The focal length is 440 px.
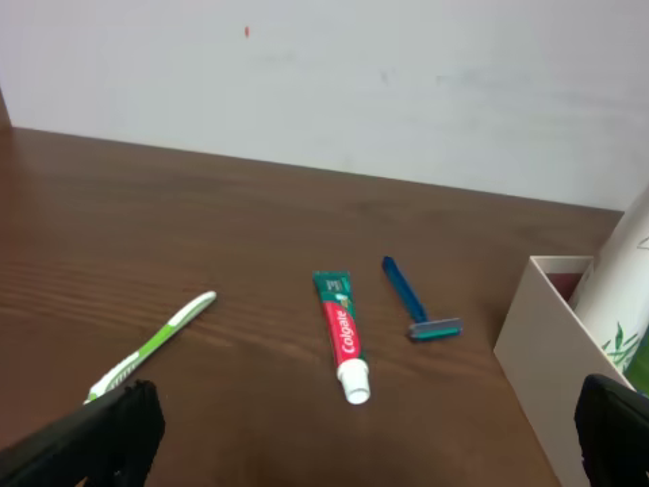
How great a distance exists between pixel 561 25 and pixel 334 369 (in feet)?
1.527

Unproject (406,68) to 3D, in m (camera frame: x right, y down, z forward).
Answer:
(0.103, -0.218, 0.540)

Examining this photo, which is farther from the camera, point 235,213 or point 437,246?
point 235,213

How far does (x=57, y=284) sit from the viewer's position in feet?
1.255

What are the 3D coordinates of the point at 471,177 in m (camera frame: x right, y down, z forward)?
(0.204, -0.091, 0.596)

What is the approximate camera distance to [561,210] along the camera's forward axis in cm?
57.3

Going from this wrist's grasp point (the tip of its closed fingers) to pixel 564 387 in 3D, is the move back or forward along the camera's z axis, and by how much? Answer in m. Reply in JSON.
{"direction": "forward", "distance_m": 0.160}

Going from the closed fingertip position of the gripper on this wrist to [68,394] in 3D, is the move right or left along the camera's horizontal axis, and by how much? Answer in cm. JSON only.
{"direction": "left", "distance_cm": 16.9}

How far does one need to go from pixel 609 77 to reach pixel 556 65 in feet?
0.217

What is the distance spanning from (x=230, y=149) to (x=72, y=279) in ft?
1.021

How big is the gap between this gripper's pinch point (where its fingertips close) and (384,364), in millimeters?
239

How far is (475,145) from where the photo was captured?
1.877 feet

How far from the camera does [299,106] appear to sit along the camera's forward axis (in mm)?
589

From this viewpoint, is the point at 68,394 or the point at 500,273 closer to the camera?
the point at 68,394

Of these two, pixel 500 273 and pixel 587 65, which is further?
pixel 587 65

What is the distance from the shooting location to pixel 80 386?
296 mm

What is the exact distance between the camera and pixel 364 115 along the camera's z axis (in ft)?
1.902

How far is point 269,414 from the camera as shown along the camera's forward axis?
28.4 cm

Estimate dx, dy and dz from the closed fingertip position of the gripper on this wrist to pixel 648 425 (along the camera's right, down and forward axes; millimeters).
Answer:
(47, -4, -26)

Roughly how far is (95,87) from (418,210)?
47.4 centimetres

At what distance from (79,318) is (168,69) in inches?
14.94

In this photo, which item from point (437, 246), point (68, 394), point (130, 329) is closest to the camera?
point (68, 394)

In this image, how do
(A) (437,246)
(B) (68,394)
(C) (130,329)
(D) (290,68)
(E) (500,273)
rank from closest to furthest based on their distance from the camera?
(B) (68,394) → (C) (130,329) → (E) (500,273) → (A) (437,246) → (D) (290,68)

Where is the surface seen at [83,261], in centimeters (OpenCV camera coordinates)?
(-21.7, 1.6, 41.2)

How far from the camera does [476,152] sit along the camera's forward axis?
576mm

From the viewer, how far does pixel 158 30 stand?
57.3 centimetres

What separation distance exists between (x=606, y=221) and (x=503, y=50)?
0.859ft
